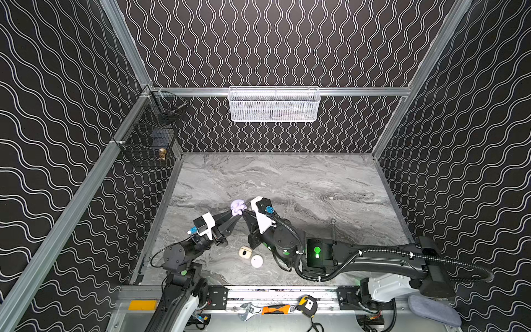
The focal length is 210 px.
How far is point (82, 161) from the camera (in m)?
0.606
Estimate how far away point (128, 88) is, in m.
0.824
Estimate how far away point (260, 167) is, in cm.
116.0
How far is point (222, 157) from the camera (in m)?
1.215
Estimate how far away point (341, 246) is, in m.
0.487
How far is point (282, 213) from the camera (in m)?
0.983
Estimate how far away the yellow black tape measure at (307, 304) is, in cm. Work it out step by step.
True size ≈ 6.7 cm
Edge pixels: (298, 300), (316, 309)
Size in pixels = √((316 - 298)² + (309 - 300)²) = 20 px
Distance from the camera = focal length × true size / size in pixels = 210 × 6.7 / 20 = 70.3 cm
